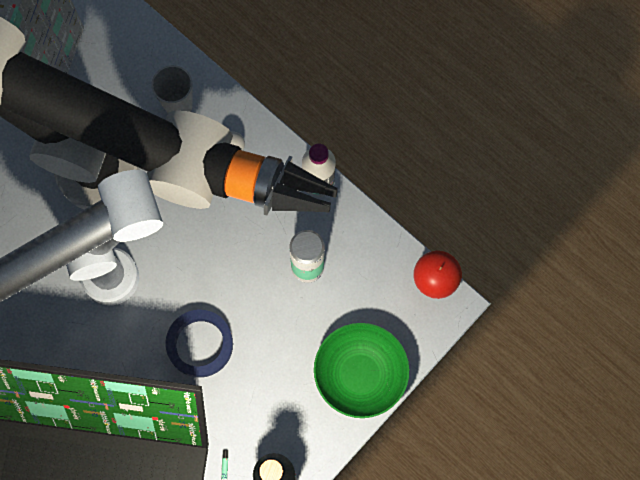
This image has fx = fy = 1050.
Quick one: depth of pixel column 215, row 364?
Answer:
164 centimetres
What depth would a depth sensor at the camera report for pixel column 217, row 164?
Answer:
151 centimetres
Tell me the distance from the viewpoint to the cup near column 173, row 88.
Answer:
176 centimetres
Tell me how far into the scene the bottle near column 320, row 164 sits, measured from the camera.
Answer:
162 centimetres
Camera distance of the can near column 307, row 256?
Answer:
157 centimetres
